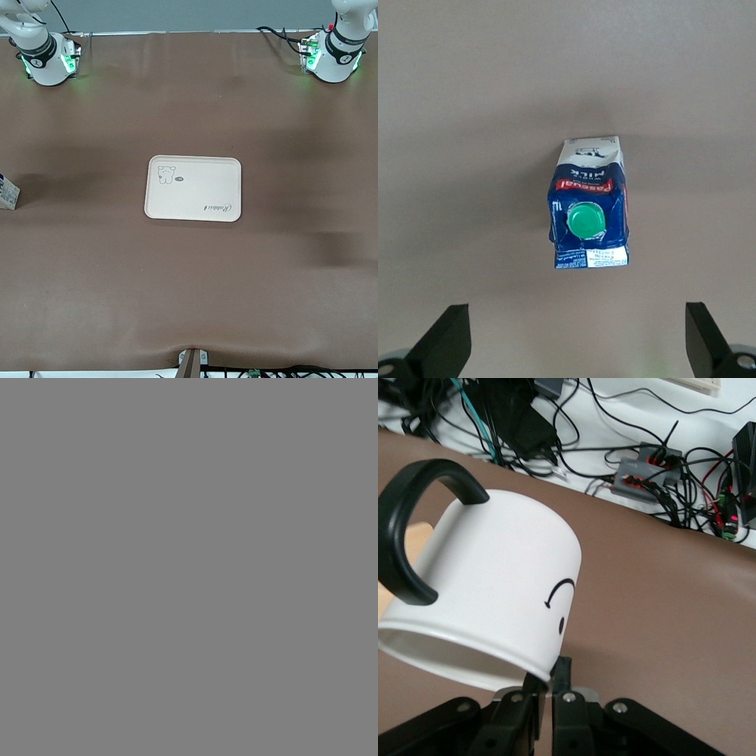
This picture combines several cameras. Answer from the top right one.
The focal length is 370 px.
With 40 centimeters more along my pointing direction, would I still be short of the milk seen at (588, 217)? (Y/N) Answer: N
